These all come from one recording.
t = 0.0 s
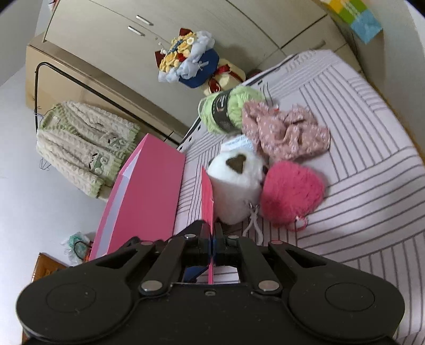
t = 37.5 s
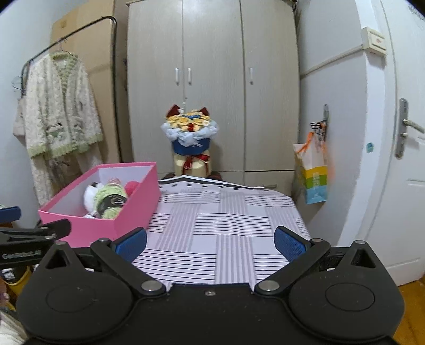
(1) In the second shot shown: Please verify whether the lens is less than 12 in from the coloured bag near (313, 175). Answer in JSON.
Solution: {"value": false}
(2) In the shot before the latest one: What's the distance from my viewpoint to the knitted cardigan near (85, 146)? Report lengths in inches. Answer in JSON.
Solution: {"value_in": 39.8}
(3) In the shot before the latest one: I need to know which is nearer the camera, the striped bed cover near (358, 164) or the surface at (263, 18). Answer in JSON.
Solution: {"value": "striped bed cover near (358, 164)"}
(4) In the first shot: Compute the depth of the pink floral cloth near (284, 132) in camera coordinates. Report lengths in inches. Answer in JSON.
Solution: {"value_in": 7.7}
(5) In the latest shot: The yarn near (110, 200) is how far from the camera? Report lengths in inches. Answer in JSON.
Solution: {"value_in": 14.1}
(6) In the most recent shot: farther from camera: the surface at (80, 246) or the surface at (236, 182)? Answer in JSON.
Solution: {"value": "surface at (236, 182)"}
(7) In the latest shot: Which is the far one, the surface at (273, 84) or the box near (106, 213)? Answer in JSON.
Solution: {"value": "surface at (273, 84)"}
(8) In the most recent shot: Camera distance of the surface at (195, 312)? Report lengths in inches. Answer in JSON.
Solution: {"value_in": 1.8}
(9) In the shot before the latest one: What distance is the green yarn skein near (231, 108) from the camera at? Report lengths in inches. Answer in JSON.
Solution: {"value_in": 10.4}
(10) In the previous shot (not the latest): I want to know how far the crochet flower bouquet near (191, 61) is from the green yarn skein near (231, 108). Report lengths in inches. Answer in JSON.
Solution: {"value_in": 19.8}
